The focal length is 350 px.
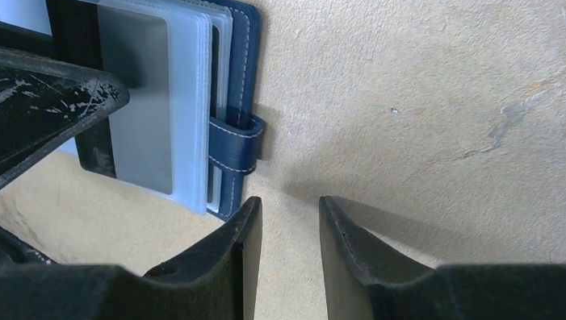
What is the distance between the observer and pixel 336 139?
13.7 cm

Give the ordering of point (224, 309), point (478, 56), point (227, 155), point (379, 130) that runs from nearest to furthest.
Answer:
point (224, 309) → point (478, 56) → point (379, 130) → point (227, 155)

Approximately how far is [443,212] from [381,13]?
7.4 cm

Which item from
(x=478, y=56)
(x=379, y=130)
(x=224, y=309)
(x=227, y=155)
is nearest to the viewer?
(x=224, y=309)

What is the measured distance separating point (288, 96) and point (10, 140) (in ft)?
0.33

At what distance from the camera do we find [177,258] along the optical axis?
8.4 centimetres

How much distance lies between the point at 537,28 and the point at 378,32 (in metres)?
0.04

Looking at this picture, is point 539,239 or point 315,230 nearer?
point 539,239

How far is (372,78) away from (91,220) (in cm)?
23.1

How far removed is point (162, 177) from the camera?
6.76 inches

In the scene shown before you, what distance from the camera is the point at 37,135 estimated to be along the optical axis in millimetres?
127

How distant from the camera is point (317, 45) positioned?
12.6 cm

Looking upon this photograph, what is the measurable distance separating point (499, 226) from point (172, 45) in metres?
0.14

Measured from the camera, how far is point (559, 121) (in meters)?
0.10

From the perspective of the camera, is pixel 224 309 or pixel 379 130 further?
pixel 379 130

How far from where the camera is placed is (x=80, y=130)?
0.446 ft

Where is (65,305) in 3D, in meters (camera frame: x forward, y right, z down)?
(0.032, -0.020, 0.013)

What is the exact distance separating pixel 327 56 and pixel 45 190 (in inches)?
10.02

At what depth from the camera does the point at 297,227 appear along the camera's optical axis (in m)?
0.17

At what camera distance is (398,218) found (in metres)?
0.14

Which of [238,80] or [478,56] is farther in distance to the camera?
[238,80]

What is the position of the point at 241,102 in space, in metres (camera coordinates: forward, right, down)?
(0.143, -0.017, -0.023)

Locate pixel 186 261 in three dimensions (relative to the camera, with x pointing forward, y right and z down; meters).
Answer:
(0.079, -0.022, 0.023)
